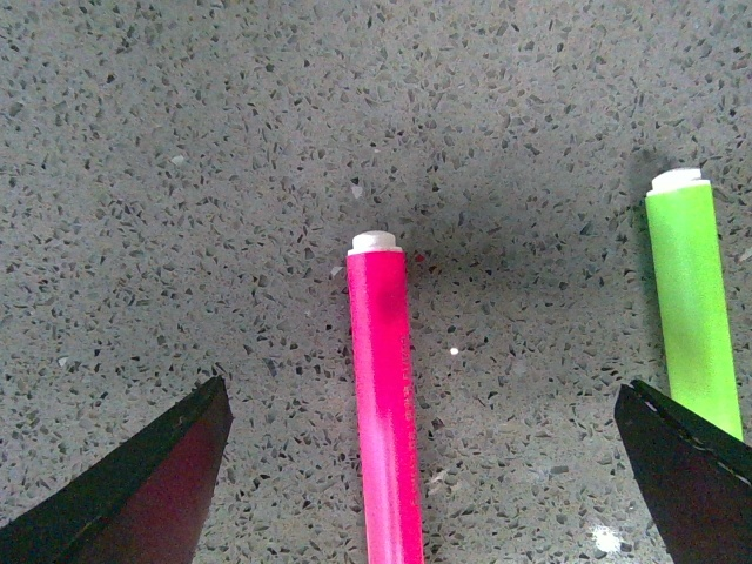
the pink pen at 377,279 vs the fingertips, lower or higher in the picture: higher
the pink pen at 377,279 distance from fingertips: 32 mm
